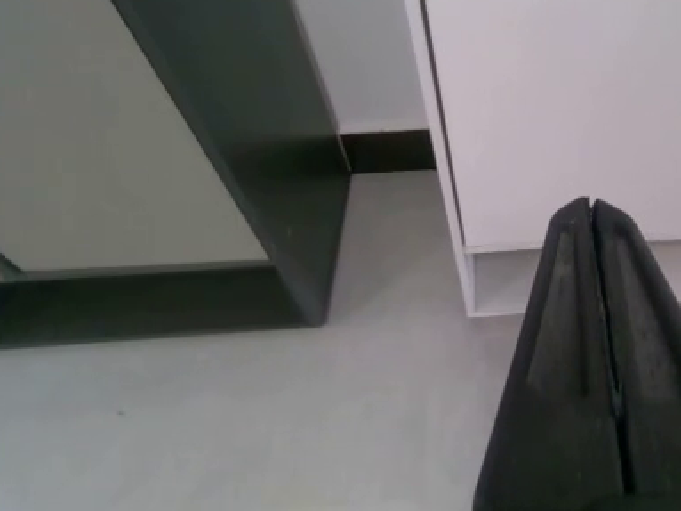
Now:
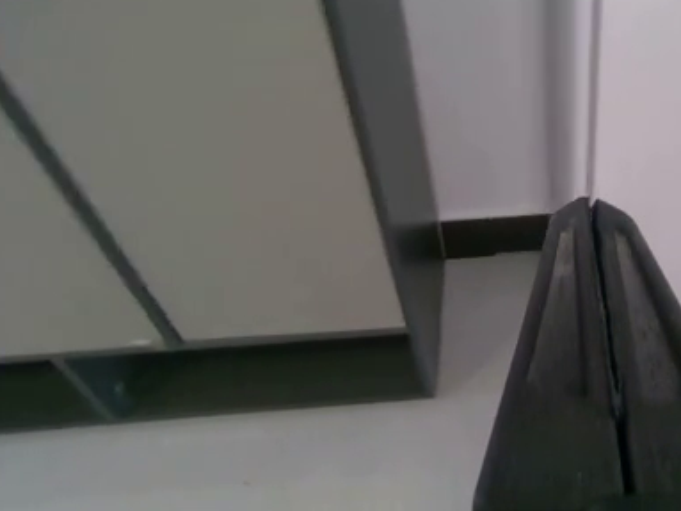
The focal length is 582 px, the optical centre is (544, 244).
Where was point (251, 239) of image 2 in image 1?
[60, 168]
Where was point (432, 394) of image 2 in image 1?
[321, 322]
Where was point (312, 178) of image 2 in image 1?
[108, 102]
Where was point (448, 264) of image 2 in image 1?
[354, 179]
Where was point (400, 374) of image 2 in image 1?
[278, 305]
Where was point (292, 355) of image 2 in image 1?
[170, 281]
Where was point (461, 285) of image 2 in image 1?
[364, 202]
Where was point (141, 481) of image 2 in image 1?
[10, 412]
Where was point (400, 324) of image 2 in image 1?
[262, 257]
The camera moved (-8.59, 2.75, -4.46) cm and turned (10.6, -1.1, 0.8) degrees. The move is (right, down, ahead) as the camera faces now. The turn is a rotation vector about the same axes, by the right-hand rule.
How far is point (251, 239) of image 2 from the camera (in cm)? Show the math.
Match in image 1: (60, 168)
Lens distortion: small
Corrected for the turn = (60, 168) rotated by (-10.6, 1.1, -0.8) degrees = (81, 283)
Parallax in x = 81 - 251 = -170 px
Pixels from centre = 81 - 544 = -463 px
Depth = (focal length * move right - pixels from centre * move ahead) / parallax = (582 * (-8.59) - (-463) * (-4.46)) / (-170) = (-4999.38 - 2064.98) / (-170) = -7064.36 / (-170) = 41.6 cm
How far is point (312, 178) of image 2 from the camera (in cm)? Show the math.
Match in image 1: (108, 102)
Lens distortion: small
Corrected for the turn = (108, 102) rotated by (-10.6, 1.1, -0.8) degrees = (135, 219)
Parallax in x = 135 - 312 = -177 px
Pixels from centre = 135 - 544 = -409 px
Depth = (focal length * move right - pixels from centre * move ahead) / parallax = (582 * (-8.59) - (-409) * (-4.46)) / (-177) = (-4999.38 - 1824.14) / (-177) = -6823.52 / (-177) = 38.6 cm
